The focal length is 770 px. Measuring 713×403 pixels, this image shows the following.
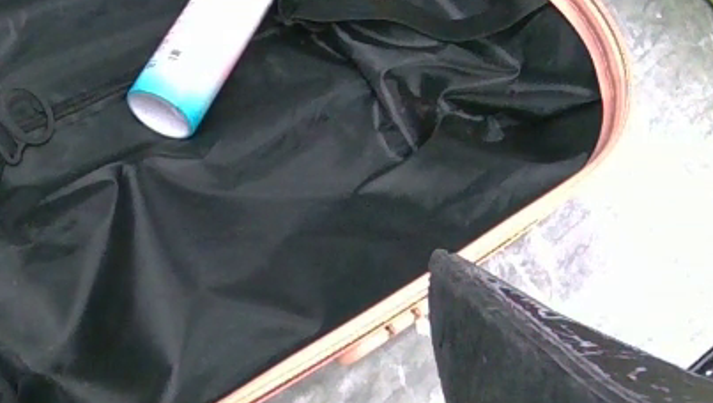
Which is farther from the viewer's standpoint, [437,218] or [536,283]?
[536,283]

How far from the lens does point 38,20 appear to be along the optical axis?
1.433 feet

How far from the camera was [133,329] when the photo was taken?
0.363 meters

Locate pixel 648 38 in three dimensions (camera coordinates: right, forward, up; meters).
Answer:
(0.228, 0.643, 0.131)

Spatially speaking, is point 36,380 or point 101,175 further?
point 101,175

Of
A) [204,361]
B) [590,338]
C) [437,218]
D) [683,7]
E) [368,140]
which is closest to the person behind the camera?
[590,338]

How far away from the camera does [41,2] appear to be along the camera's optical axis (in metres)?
0.443

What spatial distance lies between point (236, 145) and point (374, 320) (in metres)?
0.157

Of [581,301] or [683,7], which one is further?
[683,7]

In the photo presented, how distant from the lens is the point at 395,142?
0.488 m

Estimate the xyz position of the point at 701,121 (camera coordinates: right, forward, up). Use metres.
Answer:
(0.259, 0.626, 0.062)

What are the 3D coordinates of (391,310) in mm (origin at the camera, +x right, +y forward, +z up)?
(14, 341, -47)

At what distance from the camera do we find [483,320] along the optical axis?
0.122 m

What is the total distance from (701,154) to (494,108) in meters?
0.199

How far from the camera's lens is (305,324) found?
14.74 inches

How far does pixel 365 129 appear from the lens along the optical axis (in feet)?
1.592

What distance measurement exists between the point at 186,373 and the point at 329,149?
177 mm

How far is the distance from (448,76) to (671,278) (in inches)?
8.21

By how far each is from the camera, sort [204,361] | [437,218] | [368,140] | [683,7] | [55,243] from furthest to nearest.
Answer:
1. [683,7]
2. [368,140]
3. [437,218]
4. [55,243]
5. [204,361]

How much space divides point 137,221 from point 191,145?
0.065 m

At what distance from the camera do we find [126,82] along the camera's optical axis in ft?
1.477

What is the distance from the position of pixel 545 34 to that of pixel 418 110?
0.290 feet

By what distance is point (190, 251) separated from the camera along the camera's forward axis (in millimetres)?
392
